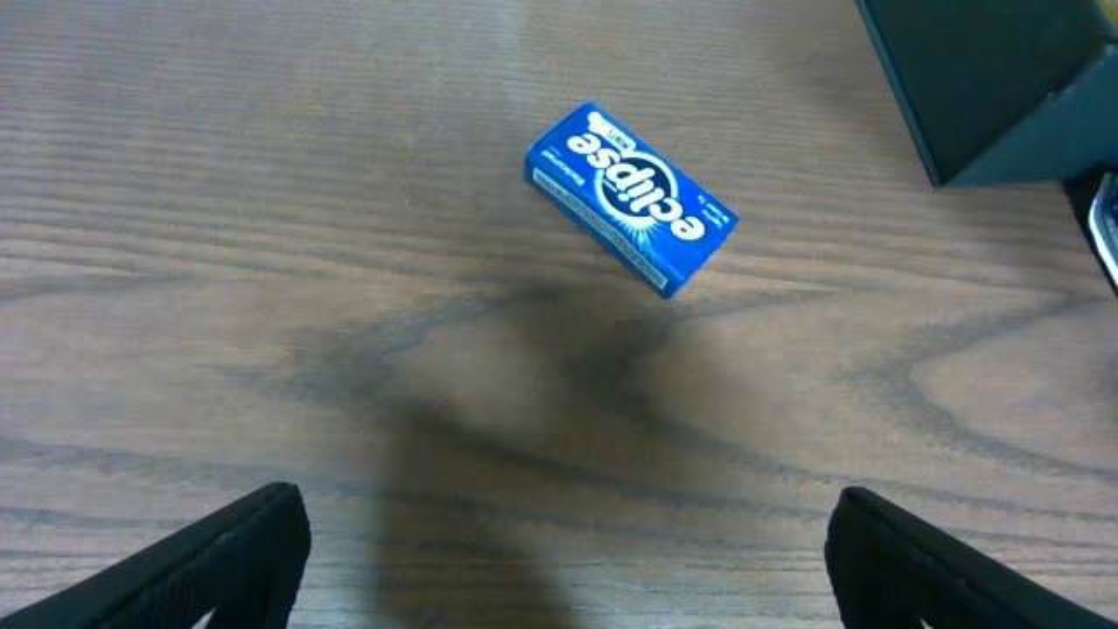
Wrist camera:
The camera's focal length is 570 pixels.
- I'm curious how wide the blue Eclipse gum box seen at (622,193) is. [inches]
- Around 1.5 inches.
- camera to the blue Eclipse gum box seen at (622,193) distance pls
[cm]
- Around 20.9 centimetres.
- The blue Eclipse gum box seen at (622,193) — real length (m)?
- Around 0.077 metres.
